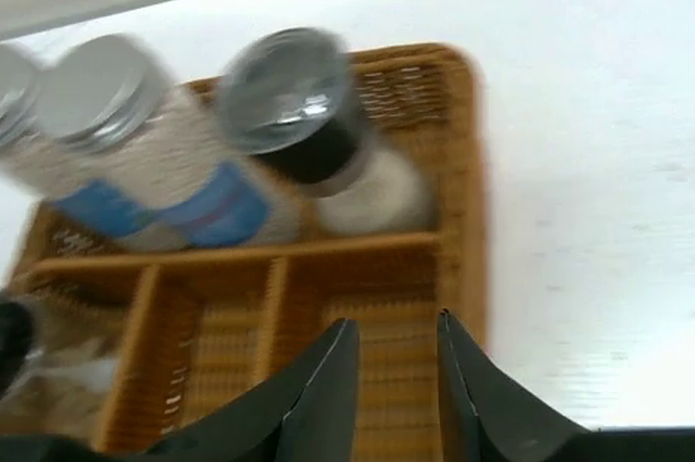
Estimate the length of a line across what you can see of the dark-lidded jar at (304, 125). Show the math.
Actual span ≈ 10.5 cm
Opposite edges: (253, 44), (373, 233)
Span in the image = √((373 − 253)² + (233 − 44)²) = 224 px
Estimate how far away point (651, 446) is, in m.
0.03
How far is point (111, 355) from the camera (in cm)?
36.3
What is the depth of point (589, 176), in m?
0.34
